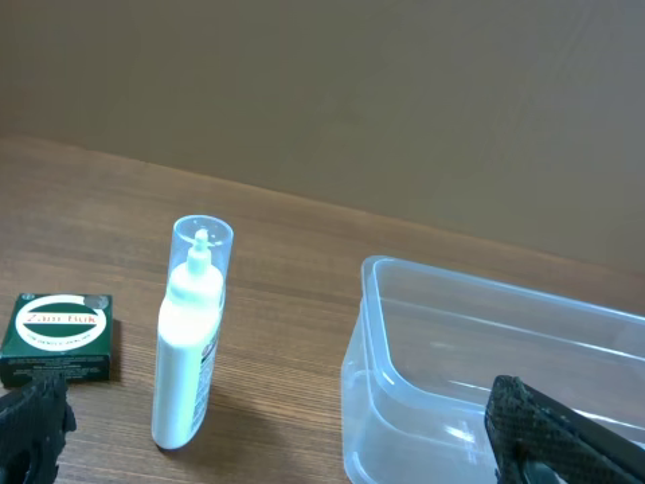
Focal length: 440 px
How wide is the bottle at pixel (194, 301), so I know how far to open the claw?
It's about 29 mm across.
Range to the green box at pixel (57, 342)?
Looks like 276 mm.
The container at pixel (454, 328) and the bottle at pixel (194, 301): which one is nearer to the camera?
The bottle is in front.
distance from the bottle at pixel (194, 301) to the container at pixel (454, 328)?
That's roughly 212 mm.
